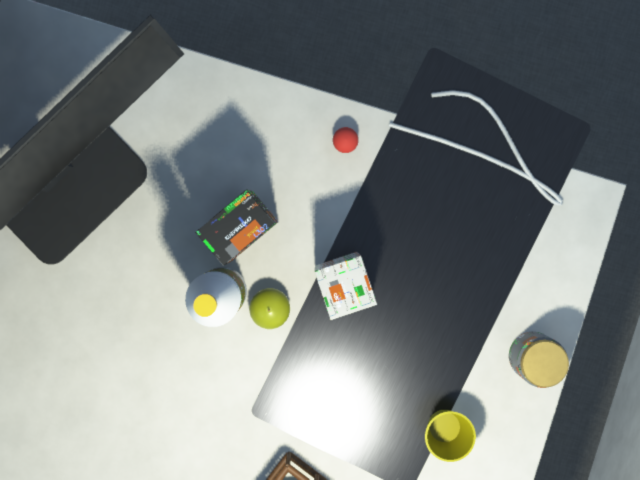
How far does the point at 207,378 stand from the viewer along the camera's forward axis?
1.970m

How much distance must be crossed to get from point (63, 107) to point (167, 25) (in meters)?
1.091

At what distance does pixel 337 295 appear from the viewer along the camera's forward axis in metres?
1.789

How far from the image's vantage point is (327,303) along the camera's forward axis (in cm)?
178.9

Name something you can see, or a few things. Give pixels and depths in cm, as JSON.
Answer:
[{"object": "box", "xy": [236, 227], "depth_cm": 178.2}]

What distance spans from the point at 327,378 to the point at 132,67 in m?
0.605

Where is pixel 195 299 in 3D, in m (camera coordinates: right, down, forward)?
(-0.163, 0.078, 1.666)

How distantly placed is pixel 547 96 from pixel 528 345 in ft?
2.780

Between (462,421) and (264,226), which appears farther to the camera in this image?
(462,421)

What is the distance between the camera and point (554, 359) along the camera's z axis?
1.854 metres

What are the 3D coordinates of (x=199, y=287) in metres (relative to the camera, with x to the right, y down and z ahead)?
(-0.165, 0.065, 1.748)

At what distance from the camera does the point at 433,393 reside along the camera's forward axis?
197.0 cm

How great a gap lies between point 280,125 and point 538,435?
2.047ft

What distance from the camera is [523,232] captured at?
196.4 cm

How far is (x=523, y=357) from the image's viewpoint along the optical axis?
1855 mm

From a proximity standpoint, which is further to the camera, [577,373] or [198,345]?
[577,373]

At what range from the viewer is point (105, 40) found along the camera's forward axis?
6.424 feet
